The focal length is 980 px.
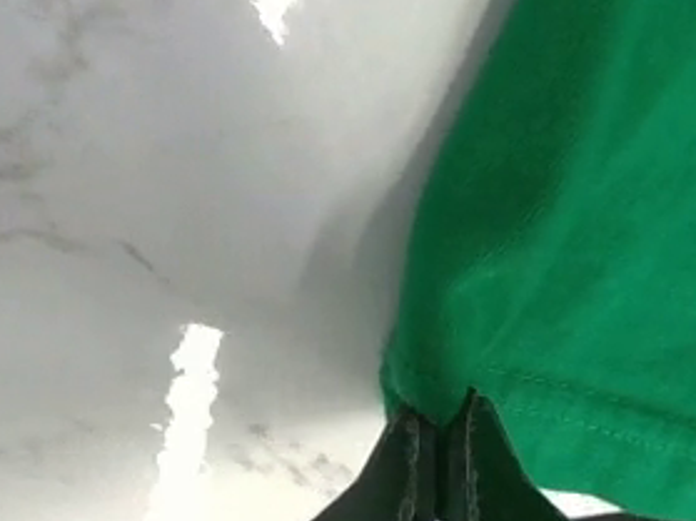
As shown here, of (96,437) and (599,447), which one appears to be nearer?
(96,437)

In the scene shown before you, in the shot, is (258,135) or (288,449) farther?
(288,449)

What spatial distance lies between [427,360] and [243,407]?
2.8 centimetres

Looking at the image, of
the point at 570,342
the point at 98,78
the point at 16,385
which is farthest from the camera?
the point at 570,342

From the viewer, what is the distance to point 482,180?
0.429ft

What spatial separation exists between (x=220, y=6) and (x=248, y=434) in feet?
0.22

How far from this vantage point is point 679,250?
0.488 ft

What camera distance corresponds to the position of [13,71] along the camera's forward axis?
107 millimetres

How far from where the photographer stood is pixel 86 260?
0.12m

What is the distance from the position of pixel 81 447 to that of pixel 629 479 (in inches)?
3.78

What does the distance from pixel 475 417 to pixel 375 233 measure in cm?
2.9

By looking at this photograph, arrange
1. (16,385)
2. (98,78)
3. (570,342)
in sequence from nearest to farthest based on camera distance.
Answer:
(98,78) < (16,385) < (570,342)

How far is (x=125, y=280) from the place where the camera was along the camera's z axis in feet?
0.42

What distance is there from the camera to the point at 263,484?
0.16 metres

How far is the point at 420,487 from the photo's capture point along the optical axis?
0.341 feet

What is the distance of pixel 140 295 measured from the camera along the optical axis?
129mm

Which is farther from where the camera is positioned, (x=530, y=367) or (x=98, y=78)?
(x=530, y=367)

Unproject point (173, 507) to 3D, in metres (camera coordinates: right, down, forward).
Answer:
(-0.027, 0.038, 0.154)

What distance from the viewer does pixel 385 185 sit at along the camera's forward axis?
0.13 meters

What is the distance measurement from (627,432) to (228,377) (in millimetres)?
72

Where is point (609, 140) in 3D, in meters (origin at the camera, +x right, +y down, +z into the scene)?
(0.036, -0.016, 0.132)

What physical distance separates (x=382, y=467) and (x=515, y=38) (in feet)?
0.18

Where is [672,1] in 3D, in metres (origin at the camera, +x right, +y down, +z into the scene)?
(0.042, -0.034, 0.125)
